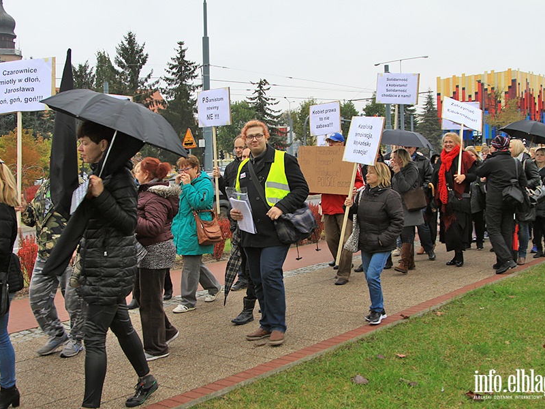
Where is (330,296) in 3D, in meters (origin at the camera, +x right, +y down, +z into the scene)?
(0.76, 1.19, 8.25)

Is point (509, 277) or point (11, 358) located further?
point (509, 277)

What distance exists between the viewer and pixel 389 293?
8.26m

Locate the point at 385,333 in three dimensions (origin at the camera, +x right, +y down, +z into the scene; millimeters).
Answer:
(1098, 1250, 6128)

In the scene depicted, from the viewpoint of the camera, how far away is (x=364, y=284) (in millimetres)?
8940

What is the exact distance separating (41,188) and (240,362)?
257 cm

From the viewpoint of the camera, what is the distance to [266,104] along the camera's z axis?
195ft

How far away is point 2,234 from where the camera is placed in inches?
176

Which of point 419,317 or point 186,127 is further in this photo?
point 186,127

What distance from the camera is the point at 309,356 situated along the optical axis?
17.8ft

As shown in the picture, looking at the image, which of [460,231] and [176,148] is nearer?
[176,148]

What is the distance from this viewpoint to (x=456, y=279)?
912cm

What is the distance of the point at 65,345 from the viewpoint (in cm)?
606

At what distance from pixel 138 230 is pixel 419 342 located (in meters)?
2.74

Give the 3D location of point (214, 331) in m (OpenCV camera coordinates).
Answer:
(-0.61, 1.34, 6.68)

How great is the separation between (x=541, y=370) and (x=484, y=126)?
59888 millimetres

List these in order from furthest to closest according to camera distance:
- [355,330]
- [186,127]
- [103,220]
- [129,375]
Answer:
[186,127]
[355,330]
[129,375]
[103,220]

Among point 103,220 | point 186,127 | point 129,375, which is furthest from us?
point 186,127

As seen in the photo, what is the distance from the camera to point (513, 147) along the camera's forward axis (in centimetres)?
1012

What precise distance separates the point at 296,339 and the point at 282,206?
1.34 m

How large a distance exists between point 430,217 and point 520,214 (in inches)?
67.0

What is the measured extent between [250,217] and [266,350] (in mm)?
1233

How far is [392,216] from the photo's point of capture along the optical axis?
22.4ft
